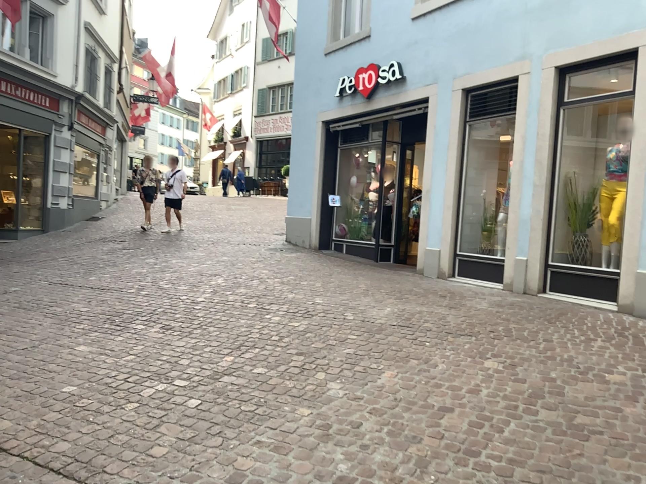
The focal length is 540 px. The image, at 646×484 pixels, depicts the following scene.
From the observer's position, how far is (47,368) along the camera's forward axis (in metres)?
3.91

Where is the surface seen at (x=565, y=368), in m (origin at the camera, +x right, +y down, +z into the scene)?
(1.70, 0.87, 3.71)

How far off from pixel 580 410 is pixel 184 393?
2.37 metres

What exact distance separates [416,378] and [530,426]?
0.85m

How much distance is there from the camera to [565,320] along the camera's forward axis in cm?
492

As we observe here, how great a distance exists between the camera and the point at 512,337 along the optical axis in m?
4.42

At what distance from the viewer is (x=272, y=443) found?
2.75 m

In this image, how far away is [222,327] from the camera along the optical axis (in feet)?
15.8

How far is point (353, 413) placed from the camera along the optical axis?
3084mm

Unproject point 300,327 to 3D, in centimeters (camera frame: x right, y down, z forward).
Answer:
(-15, 76, 477)

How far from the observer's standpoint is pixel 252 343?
14.4 feet

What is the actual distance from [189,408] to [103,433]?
0.49 meters

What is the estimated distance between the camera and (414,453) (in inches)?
104

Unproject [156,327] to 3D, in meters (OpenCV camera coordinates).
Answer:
(-1.45, 0.77, 4.86)

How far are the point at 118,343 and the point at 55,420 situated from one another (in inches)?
55.7

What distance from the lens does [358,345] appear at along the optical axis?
4.28 meters
